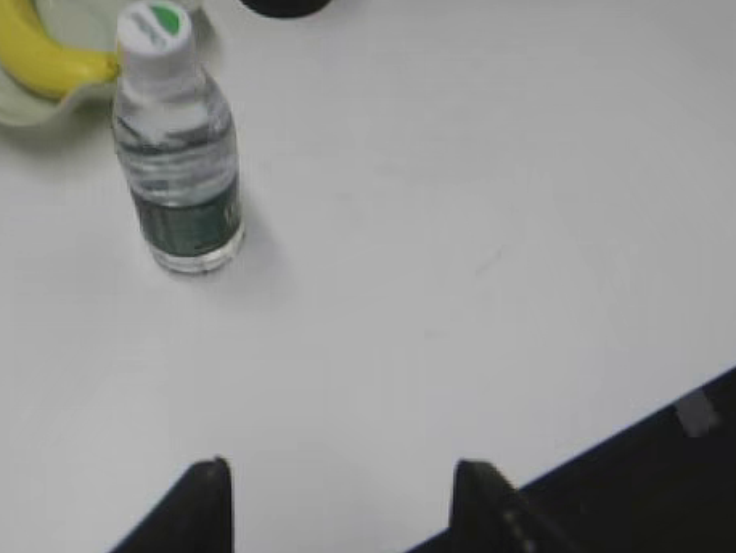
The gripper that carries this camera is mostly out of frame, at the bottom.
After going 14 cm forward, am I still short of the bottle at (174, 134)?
yep

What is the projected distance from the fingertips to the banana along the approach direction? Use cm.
40.1 cm

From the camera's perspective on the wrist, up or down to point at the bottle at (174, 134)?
up

